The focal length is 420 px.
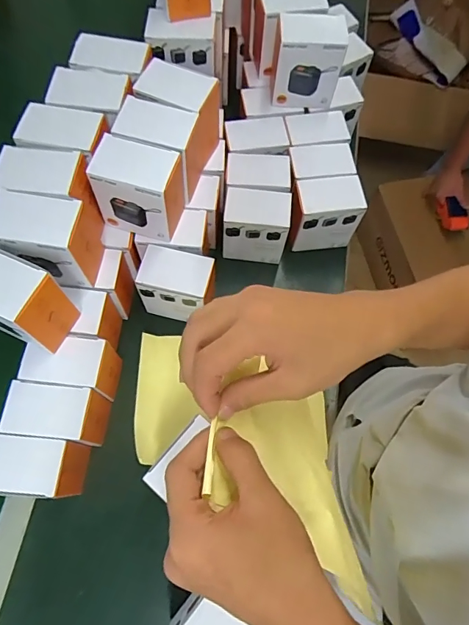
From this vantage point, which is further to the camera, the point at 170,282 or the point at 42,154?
the point at 170,282

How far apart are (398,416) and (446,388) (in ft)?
0.262

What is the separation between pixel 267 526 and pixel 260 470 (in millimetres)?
35

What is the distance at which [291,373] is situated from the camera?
264 mm

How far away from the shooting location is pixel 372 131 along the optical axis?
1.535 m

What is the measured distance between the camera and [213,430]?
282mm

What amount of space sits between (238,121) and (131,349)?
40.3cm

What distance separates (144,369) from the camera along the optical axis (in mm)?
633

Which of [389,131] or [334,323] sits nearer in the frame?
[334,323]

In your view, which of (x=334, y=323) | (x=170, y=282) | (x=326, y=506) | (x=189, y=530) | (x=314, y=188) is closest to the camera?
(x=189, y=530)

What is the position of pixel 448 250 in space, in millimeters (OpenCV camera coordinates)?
(821, -238, 1607)

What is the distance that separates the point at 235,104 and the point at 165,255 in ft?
1.385

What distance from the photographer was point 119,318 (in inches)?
24.44

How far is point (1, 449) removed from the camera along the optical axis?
48.8 cm

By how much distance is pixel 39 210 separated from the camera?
0.471 metres

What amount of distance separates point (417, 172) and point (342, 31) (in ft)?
4.230

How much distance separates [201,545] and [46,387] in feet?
1.177

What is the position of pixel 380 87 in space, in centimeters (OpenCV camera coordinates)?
(50.4, -77.9, 145.0)

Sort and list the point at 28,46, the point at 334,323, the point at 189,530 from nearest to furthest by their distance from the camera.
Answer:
1. the point at 189,530
2. the point at 334,323
3. the point at 28,46

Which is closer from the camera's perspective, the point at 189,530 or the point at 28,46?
the point at 189,530

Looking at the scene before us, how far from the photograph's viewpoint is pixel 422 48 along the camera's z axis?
1433 mm

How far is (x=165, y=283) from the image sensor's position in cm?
57.4

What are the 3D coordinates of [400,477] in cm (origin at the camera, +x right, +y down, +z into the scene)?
(13.7, 13.6, 34.7)
